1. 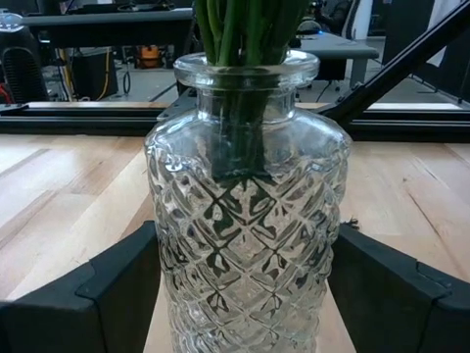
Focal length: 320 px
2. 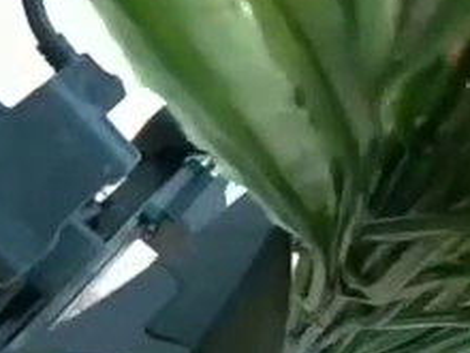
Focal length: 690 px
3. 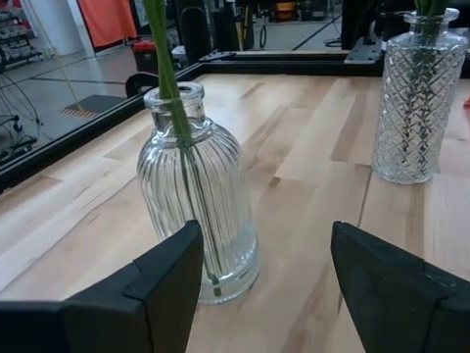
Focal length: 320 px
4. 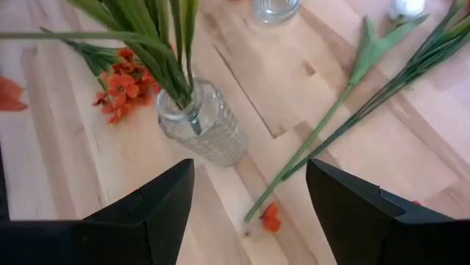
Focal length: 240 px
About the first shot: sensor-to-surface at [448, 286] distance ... 6.6 cm.
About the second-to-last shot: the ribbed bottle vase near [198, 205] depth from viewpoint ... 17.5 cm.
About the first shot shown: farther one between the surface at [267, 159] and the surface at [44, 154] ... The surface at [44, 154].
